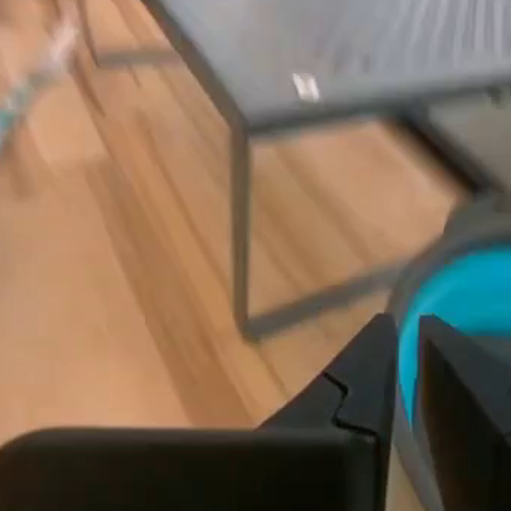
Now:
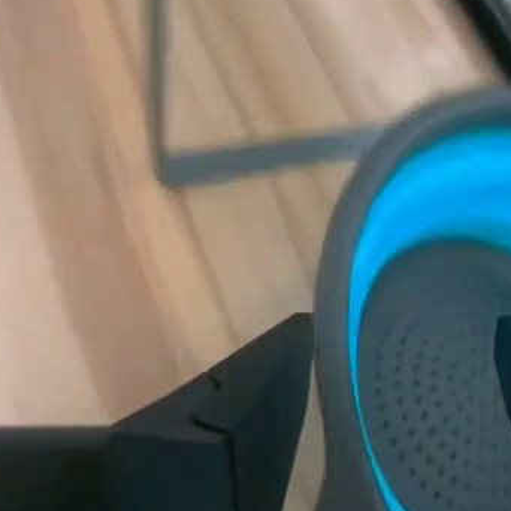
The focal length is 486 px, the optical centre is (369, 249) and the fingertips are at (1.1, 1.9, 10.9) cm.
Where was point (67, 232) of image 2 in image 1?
[190, 385]
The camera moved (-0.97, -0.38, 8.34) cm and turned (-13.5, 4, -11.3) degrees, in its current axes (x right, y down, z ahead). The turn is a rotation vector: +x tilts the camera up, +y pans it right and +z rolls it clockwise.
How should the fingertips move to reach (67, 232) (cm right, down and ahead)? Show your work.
In image 1: (190, 385)
Lens distortion: small
Corrected for the turn = (190, 385) rotated by (13.5, -4, 11.3) degrees = (144, 229)
Shift in x = 144 − 67 = 77 px
Pixels from centre = 144 − 369 = -225 px
Depth = (focal length × move right − pixels from centre × move ahead) ÷ shift = (486 × (-0.97) − (-225) × 8.34) ÷ 77 = (-471.42 − (-1876.5)) ÷ 77 = 1405.08 ÷ 77 = 18.2 cm
Right of the camera = (x − centre x) × depth ÷ focal length = (67 − 369) × 18.2 ÷ 486 = -11.3 cm
Down from the camera = (y − centre y) × depth ÷ focal length = (232 − 249) × 18.2 ÷ 486 = -0.6 cm
From the fingertips = (right, down, depth) − fingertips = (-11.3, -0.6, 18.2) − (1.1, 1.9, 10.9) = (-12.4, -2.5, 7.3) cm
If I closed now, would that point be between the fingertips? no
